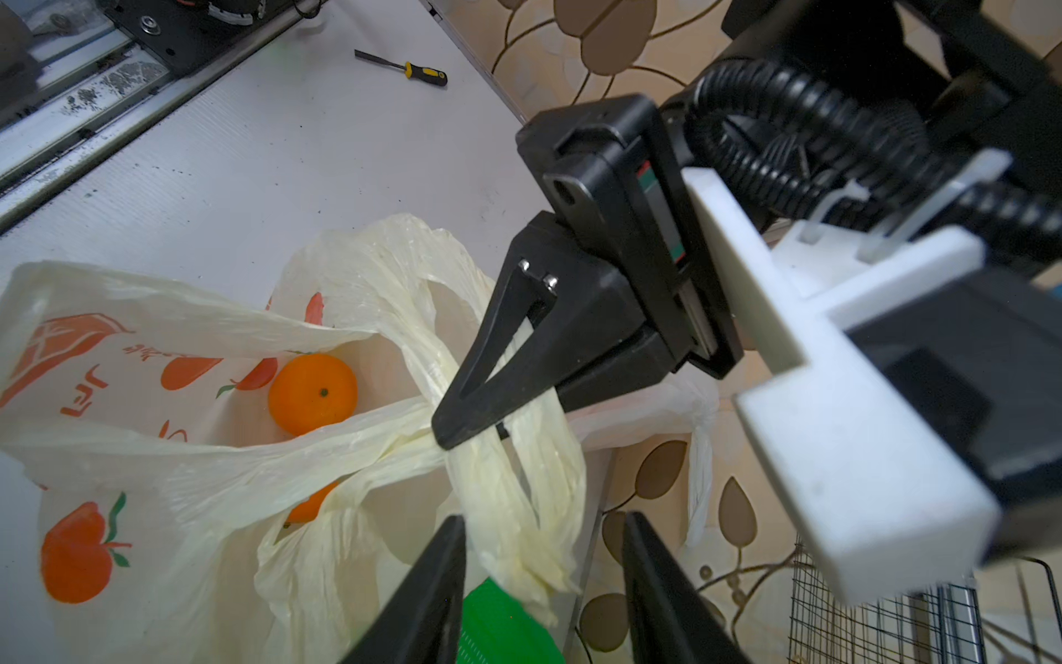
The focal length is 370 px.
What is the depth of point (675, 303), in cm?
12.0
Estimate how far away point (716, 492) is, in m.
0.557
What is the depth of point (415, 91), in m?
0.538
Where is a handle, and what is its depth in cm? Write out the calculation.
Pixel: (426, 74)
Opposite edges: (405, 69), (447, 80)
Span in the image = √((447 − 405)² + (80 − 69)²) = 43 px
Actual span ≈ 6.0 cm
Distance from the camera = focal length × actual span ÷ span in the image = 370 × 6.0 ÷ 43 = 51.6 cm
